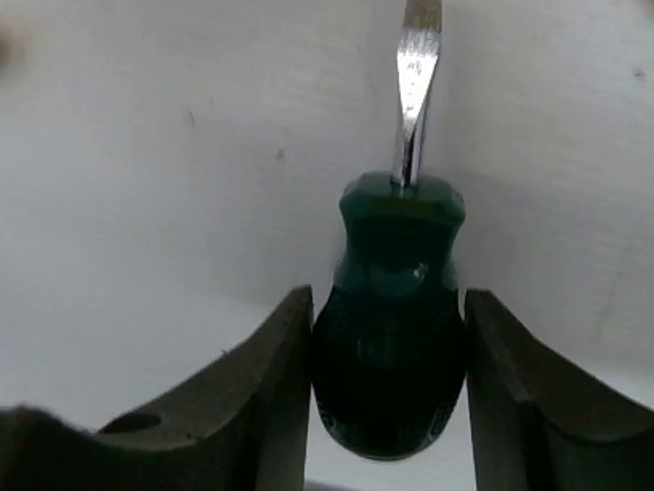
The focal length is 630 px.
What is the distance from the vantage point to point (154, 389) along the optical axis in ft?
0.644

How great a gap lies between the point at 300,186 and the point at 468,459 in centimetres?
9.6

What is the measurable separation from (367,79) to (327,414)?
0.074 m

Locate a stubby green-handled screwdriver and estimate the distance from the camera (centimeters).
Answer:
(391,352), 12.6 centimeters

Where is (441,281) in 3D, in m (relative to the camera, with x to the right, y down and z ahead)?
(0.024, 0.007, 0.129)

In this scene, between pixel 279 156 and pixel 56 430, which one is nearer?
pixel 56 430

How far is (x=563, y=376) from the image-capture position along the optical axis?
9.1 cm

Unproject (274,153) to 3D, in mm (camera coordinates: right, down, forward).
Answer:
(-12, -22, 154)

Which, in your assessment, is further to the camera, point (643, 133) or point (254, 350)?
point (643, 133)

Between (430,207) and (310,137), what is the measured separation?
0.135 feet

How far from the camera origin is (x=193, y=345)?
7.31 inches

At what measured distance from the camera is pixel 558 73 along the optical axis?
131 millimetres

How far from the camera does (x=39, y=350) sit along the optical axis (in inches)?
7.80

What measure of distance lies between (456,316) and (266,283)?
57 millimetres

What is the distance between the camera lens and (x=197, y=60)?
147 millimetres

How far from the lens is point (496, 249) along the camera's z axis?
153mm

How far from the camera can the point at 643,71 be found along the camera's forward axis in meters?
0.127

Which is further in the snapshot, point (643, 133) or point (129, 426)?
point (643, 133)
